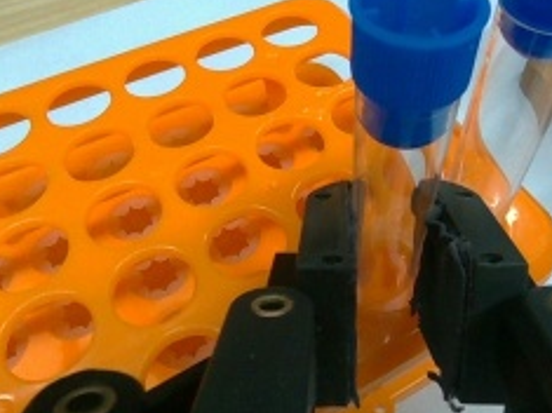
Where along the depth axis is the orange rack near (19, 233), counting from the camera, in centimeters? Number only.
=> 12.9
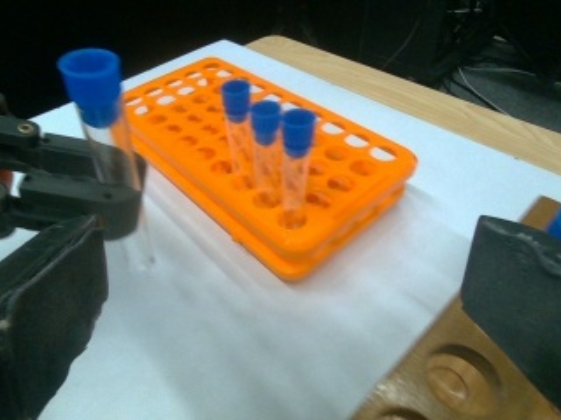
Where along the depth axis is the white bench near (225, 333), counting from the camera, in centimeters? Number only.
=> 22.8
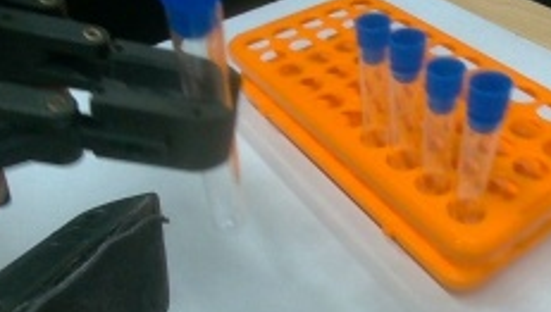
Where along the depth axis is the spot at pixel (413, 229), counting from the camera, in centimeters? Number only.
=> 25.3
